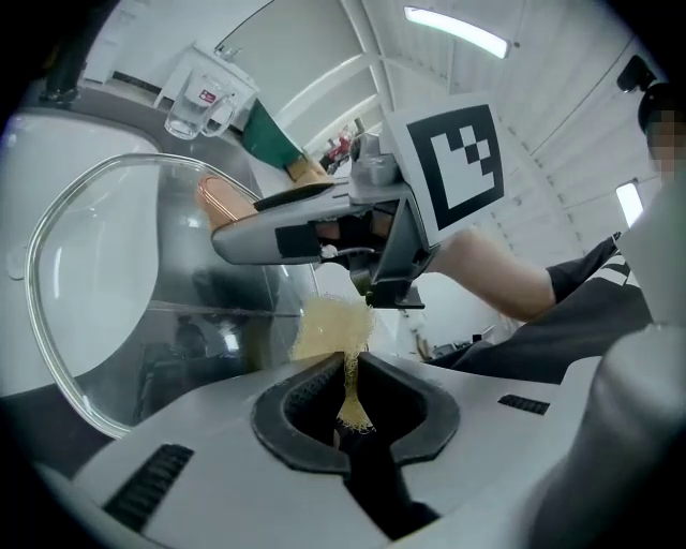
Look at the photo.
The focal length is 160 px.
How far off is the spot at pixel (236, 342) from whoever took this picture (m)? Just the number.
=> 0.115
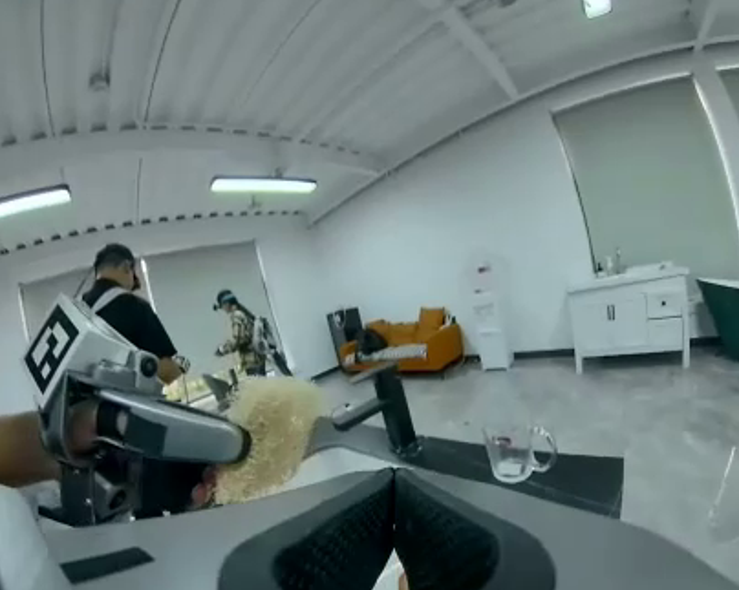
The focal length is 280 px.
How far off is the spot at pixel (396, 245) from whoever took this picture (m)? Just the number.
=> 3.977
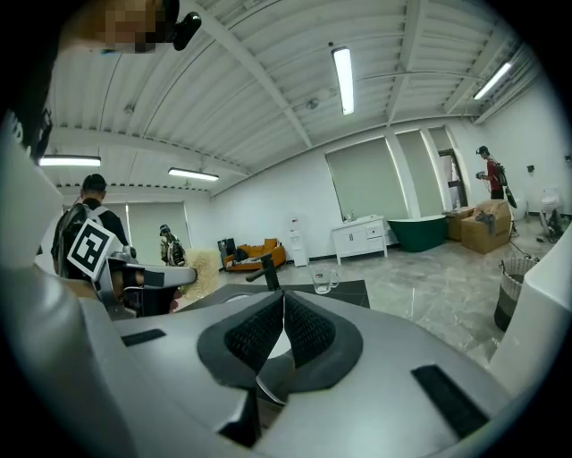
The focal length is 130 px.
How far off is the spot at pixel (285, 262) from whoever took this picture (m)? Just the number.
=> 3.734
